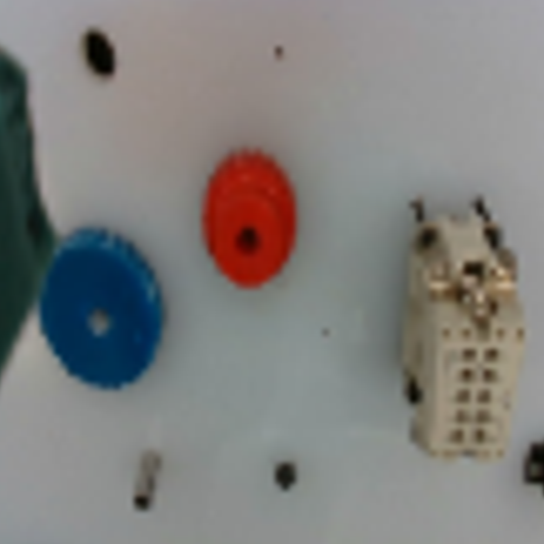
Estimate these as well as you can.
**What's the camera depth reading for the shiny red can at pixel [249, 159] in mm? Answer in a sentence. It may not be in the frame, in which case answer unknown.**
unknown

**At what distance from the camera does pixel [130, 305] appear in mm? Answer in a sentence.**
As far as I can tell, pixel [130, 305] is 302 millimetres from the camera.

**More than 200 millimetres between the camera and pixel [238, 171]? (yes/no)**
Yes.

**Locate a blue gear and estimate the distance from the camera (mm). It may not be in the frame, in which case answer unknown.**
[104, 305], 304 millimetres

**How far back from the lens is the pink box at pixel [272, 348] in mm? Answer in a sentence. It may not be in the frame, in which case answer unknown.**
unknown

